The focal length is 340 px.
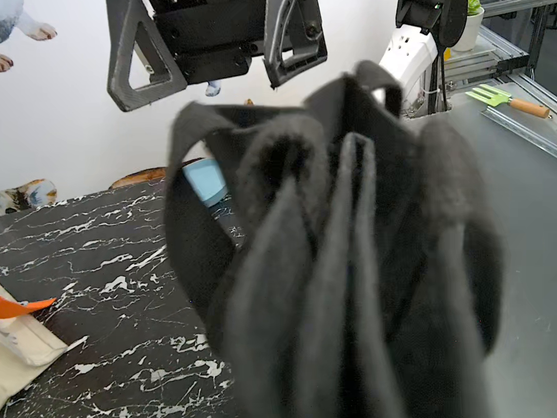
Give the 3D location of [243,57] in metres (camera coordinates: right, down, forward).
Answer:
(-0.022, -0.099, 0.245)

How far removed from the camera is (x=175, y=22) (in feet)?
0.80

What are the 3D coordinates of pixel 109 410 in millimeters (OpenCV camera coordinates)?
(-197, 228, 488)

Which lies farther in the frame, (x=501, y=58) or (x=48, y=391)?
(x=501, y=58)

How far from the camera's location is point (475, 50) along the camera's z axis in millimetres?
843

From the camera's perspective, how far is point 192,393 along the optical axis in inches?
3.60

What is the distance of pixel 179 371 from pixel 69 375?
15.2cm

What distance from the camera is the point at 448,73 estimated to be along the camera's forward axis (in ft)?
2.60

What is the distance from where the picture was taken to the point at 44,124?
797 mm

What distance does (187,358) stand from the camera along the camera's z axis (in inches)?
19.86

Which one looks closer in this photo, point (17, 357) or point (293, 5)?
point (293, 5)

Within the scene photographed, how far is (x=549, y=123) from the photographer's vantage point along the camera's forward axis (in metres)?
0.62

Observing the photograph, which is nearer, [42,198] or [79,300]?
[79,300]

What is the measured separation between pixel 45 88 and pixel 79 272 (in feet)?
1.12

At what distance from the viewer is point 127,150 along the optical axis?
838mm

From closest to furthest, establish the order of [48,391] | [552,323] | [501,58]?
[552,323]
[48,391]
[501,58]

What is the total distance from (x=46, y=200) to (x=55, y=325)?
1.330ft

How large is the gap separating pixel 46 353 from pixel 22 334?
4.6 centimetres

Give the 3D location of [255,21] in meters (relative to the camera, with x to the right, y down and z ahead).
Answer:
(-0.013, -0.116, 0.228)

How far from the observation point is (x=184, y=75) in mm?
263

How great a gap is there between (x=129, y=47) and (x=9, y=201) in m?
0.86

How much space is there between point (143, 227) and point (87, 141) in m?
0.25

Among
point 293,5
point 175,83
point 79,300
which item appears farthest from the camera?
point 79,300
